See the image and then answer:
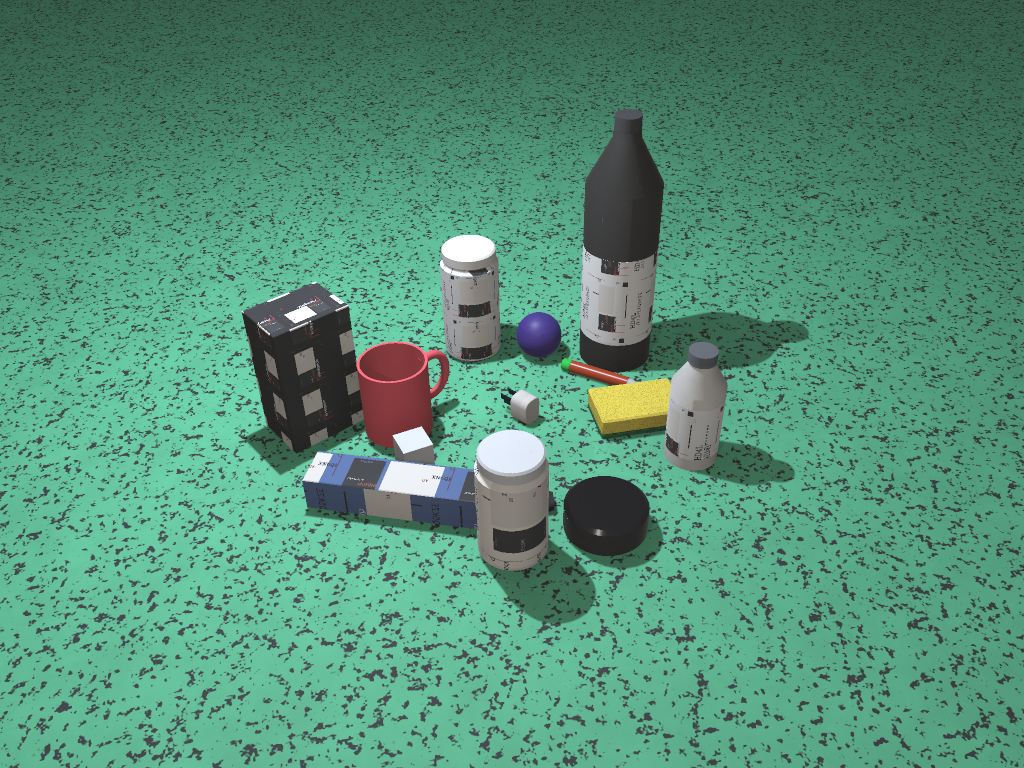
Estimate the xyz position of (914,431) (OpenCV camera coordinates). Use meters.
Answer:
(0.454, 0.054, 1.063)

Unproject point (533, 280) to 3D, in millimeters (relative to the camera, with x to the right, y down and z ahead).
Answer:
(31, -147, 1339)

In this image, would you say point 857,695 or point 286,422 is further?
point 286,422

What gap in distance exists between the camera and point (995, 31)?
221.6 centimetres

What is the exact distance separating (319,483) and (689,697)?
41.4 centimetres

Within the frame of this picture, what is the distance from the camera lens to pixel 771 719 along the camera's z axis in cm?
77.5

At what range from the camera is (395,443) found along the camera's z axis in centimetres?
101.6

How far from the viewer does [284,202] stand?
5.080 ft

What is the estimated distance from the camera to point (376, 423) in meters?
1.038

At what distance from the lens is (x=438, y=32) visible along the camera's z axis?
7.449 ft

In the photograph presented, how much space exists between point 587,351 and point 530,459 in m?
0.347

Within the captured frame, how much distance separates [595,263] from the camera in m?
1.083

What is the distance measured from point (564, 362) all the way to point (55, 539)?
1.945 feet

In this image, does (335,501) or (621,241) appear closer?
(335,501)

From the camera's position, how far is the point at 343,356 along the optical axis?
1028 mm

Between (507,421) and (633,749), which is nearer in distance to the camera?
(633,749)

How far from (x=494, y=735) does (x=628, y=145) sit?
24.06 inches
